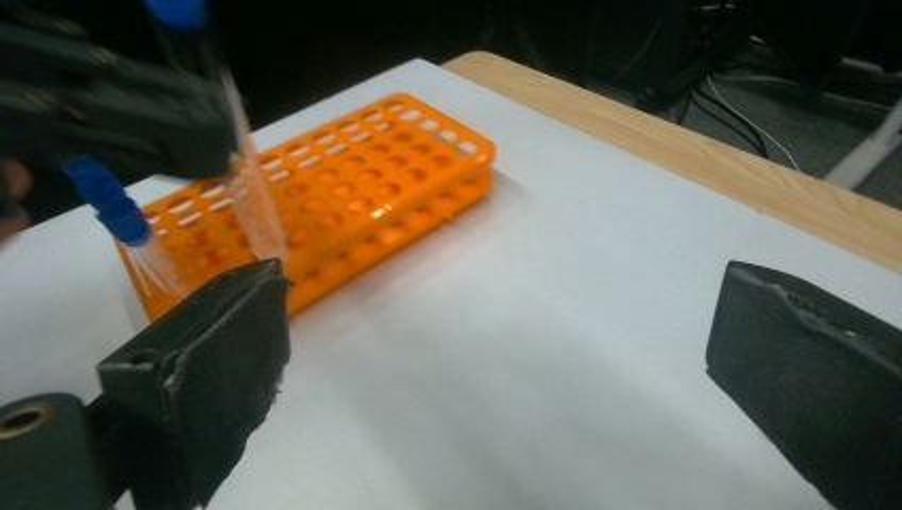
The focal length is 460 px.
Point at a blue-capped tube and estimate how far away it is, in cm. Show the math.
Pixel: (98, 185)
Opposite edges: (115, 237), (142, 216)
Size in pixels = √((142 − 115)² + (237 − 216)²) = 34 px
Real size ≈ 1.5 cm
Depth = focal length × real size / size in pixels = 460 × 1.5 / 34 = 20.3 cm
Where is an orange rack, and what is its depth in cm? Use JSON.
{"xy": [377, 175], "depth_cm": 32.3}
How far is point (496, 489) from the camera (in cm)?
22.0
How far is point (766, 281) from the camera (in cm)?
7.5
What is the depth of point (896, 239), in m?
0.33
